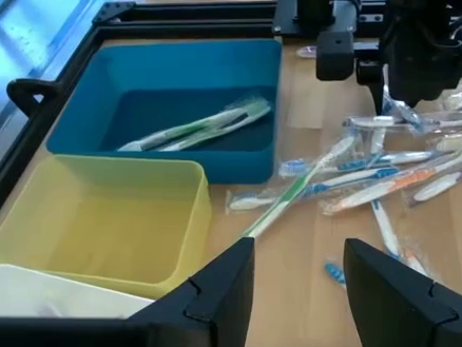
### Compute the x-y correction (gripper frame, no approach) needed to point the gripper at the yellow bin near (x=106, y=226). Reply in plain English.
Move the gripper 7.6 inches to the left and 4.4 inches down.

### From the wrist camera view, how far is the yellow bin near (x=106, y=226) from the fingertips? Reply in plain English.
The gap is 13.2 inches.

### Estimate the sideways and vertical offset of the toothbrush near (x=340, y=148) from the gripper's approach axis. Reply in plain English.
The in-plane displacement from the gripper axis to the toothbrush near (x=340, y=148) amounts to 2.7 inches to the right and 1.0 inches down.

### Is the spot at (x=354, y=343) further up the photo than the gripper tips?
No.

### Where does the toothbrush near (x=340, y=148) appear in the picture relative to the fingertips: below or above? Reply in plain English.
In the picture, the toothbrush near (x=340, y=148) is above the fingertips.

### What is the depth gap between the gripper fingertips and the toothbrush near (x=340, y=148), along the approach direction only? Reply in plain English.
10.8 inches.

